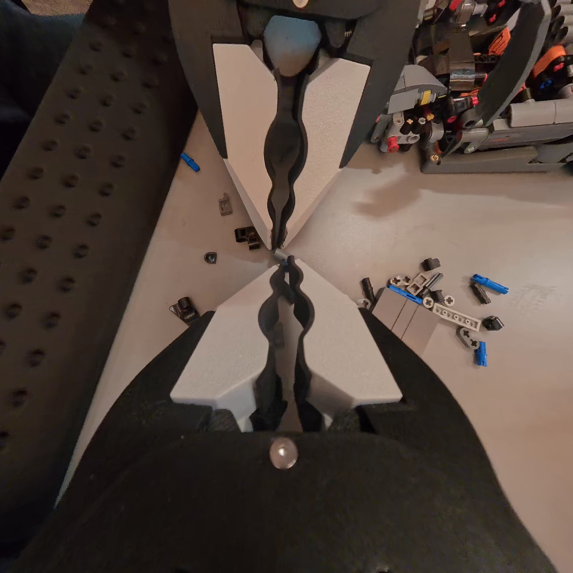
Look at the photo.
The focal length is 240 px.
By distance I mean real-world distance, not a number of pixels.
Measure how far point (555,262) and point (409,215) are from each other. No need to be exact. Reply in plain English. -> I'd say 11 centimeters.
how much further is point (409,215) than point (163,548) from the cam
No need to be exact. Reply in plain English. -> That's about 14 centimeters.
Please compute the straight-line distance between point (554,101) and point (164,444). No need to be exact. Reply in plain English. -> Just about 25 centimeters.
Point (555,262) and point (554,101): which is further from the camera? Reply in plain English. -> That would be point (555,262).
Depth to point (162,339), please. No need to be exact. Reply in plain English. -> Depth: 16 centimeters.
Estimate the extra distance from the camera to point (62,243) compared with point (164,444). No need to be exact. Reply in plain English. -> Around 9 centimeters, I think.
